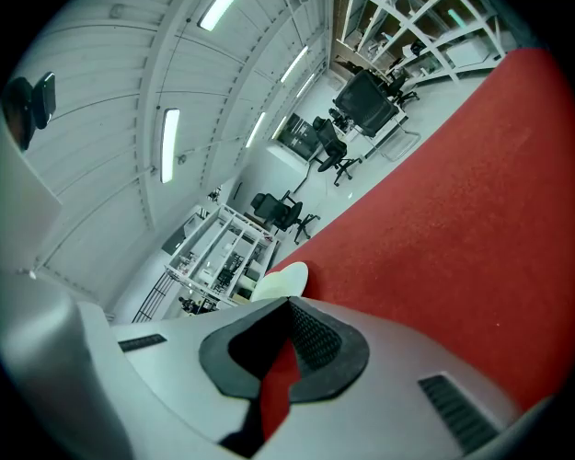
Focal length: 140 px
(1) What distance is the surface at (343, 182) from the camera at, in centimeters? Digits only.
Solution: 215.7
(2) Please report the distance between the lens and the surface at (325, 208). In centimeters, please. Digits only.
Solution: 226.1
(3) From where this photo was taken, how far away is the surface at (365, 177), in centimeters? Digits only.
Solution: 163.8
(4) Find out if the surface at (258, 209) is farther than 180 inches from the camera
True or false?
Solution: False
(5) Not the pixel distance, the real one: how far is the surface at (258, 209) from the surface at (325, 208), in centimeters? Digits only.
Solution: 114.9
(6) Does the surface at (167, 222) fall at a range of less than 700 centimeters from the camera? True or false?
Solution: True
